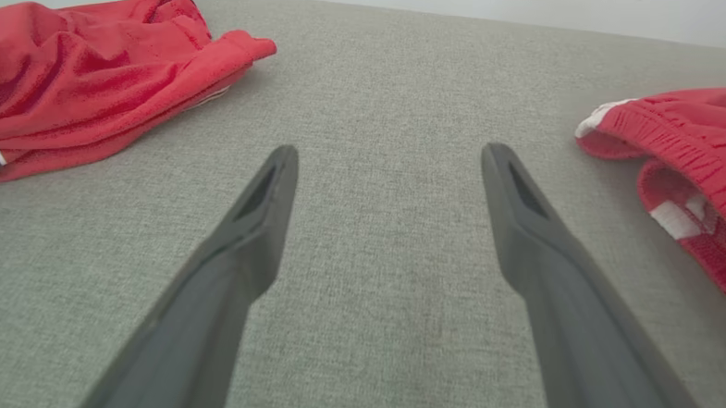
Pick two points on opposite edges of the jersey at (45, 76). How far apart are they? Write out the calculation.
Real span ≈ 8.7 cm
Opposite edges: (35, 3), (59, 168)
Span in pixels = √((59 - 35)² + (168 - 3)²) = 167 px
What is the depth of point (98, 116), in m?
0.228
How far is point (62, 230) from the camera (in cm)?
20.0
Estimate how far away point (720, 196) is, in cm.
18.3
